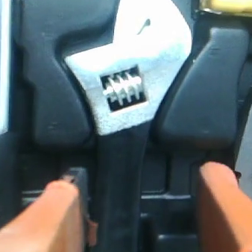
Query: What's the straight-line gap from fingertip to the adjustable wrench near column 128, row 81?
Result: 4.4cm
